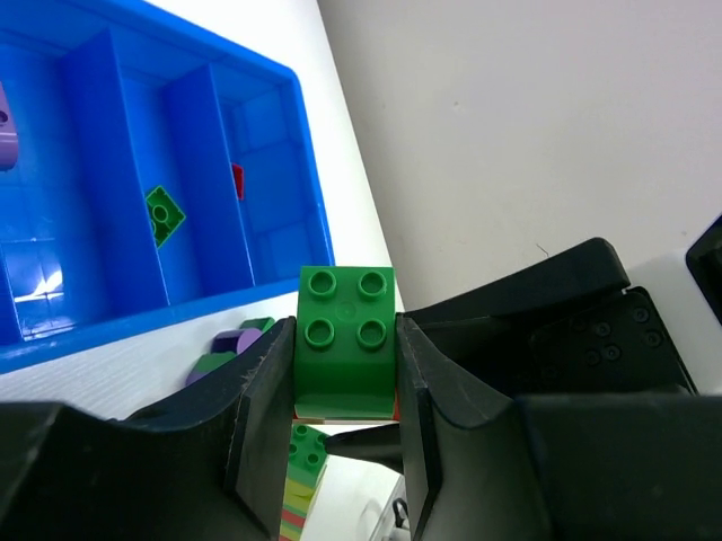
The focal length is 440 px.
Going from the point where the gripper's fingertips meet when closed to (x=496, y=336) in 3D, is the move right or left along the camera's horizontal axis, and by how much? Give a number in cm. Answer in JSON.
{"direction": "right", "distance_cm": 6.5}

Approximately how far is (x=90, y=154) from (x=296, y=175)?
0.17 metres

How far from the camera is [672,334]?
6.60 inches

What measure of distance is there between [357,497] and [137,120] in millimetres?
472

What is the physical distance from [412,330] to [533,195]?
614 millimetres

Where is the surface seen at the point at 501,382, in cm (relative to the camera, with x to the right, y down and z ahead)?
(6.1, 5.0, 19.9)

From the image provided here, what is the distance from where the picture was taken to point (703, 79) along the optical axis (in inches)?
21.63

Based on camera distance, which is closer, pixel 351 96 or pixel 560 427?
pixel 560 427

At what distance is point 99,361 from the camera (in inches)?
11.56

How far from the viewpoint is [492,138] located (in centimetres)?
67.1

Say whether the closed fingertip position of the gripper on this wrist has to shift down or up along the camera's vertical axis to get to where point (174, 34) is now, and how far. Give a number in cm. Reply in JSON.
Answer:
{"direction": "up", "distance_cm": 17.7}

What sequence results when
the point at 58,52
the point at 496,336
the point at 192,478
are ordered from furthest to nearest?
the point at 58,52 → the point at 496,336 → the point at 192,478

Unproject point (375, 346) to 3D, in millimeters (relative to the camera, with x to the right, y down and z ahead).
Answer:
(3, 22, 130)

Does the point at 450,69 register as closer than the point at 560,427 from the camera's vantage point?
No

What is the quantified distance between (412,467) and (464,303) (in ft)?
0.33

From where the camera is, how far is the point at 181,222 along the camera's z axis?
13.34 inches

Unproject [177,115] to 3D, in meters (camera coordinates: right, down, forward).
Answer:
(-0.155, -0.128, 0.363)

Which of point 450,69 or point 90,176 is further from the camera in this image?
point 450,69

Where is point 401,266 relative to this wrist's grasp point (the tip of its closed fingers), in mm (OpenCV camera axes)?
(71, -26, 647)

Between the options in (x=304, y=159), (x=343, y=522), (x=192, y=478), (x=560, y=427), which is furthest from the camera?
(x=343, y=522)

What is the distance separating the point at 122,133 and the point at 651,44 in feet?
2.05

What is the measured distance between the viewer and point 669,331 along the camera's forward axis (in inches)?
6.63

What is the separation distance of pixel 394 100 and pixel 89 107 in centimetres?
51.0

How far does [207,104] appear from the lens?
350 mm

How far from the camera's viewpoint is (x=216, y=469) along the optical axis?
6.4cm

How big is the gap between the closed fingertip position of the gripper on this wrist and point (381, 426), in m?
0.04

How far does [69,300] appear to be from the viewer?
27.9 centimetres
